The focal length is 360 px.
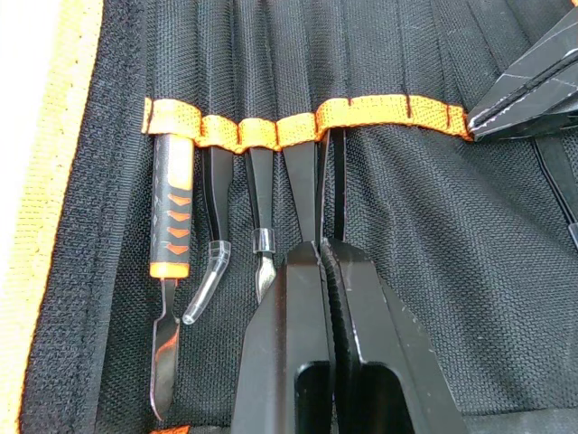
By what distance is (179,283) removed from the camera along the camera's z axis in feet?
0.316

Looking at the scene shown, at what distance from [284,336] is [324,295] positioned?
0.014m

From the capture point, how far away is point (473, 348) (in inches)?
3.61

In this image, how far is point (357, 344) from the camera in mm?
60

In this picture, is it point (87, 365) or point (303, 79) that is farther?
point (303, 79)

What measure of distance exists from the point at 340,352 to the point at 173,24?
103mm

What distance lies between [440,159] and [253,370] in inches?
3.29

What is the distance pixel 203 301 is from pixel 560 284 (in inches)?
3.90

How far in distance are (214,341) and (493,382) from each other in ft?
0.237

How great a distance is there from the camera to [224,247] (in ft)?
0.324

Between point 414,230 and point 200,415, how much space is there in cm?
7.5

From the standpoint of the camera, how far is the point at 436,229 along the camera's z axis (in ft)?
0.332

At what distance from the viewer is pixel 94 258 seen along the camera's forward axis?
0.084 m

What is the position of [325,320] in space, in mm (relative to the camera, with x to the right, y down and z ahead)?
(7, 19, 65)

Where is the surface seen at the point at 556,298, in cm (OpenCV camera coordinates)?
(7.4, 2.3, 9.6)

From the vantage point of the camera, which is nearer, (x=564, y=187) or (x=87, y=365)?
(x=87, y=365)

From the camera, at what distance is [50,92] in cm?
8.6

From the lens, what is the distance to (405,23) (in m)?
0.121

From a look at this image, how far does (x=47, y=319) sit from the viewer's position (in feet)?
0.242

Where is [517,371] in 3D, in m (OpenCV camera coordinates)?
(0.058, 0.039, 0.088)
